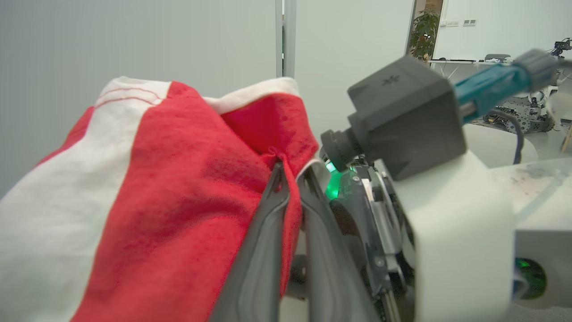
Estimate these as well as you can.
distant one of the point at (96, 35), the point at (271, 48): the point at (271, 48)
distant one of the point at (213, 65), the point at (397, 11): the point at (397, 11)
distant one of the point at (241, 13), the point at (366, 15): the point at (366, 15)
